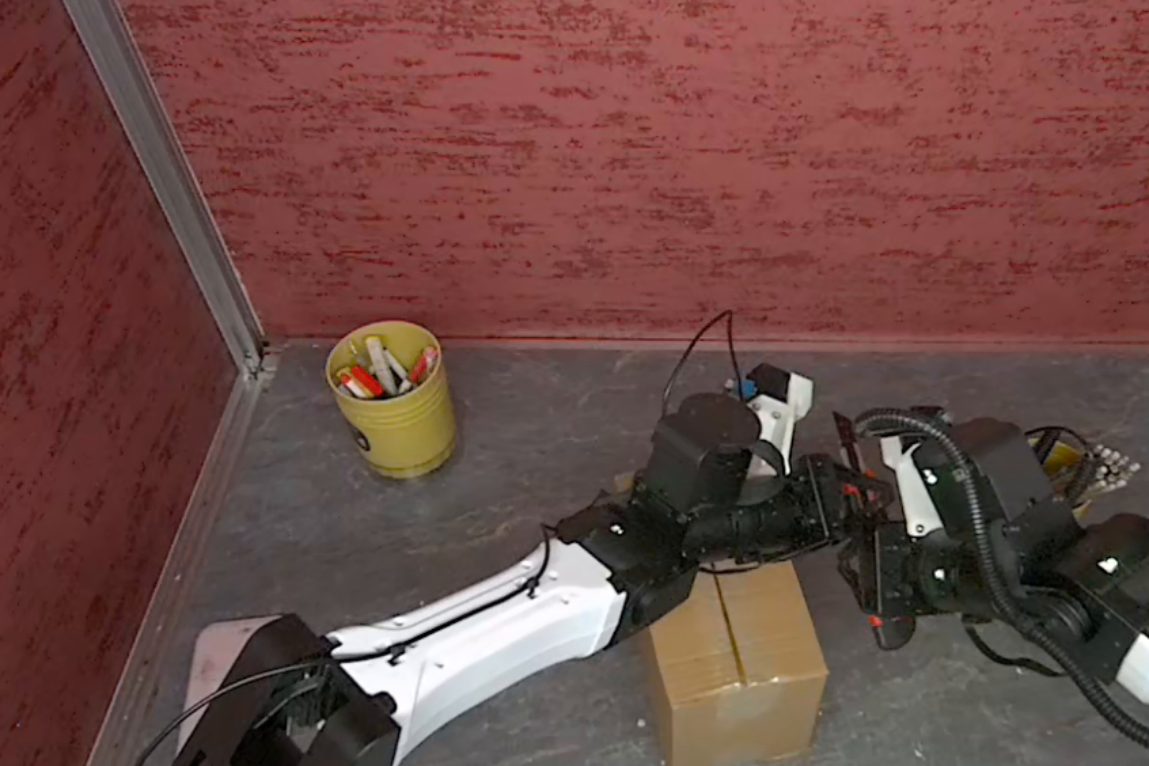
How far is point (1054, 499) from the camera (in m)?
0.581
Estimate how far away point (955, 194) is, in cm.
108.2
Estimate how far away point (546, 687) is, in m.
0.948
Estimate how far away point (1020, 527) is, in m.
0.568
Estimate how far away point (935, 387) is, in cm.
120.4
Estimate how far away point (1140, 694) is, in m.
0.518
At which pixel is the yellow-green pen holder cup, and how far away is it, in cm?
(405, 427), 100.2 cm
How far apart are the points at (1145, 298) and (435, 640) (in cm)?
102.9
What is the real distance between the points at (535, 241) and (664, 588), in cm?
62.1
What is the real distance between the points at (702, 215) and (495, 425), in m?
0.344
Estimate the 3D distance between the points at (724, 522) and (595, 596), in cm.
12.7
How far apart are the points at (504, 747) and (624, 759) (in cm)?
11.2
